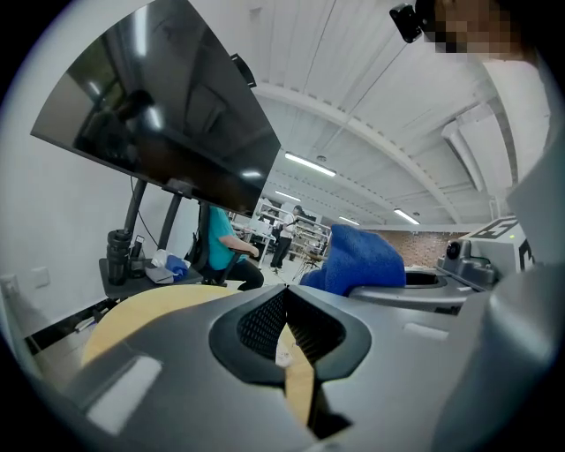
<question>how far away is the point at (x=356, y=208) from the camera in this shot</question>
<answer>4.545 m</answer>
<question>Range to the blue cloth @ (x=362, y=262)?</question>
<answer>0.104 m</answer>
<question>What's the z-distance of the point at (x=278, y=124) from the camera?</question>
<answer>2.324 m</answer>
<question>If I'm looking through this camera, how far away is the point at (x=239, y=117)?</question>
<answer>0.603 m</answer>
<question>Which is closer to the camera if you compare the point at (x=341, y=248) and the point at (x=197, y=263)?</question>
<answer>The point at (x=341, y=248)</answer>
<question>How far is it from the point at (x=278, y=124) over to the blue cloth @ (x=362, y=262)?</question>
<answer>2.985 m</answer>
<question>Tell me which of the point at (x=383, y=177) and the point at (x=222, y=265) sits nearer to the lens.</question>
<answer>The point at (x=222, y=265)</answer>
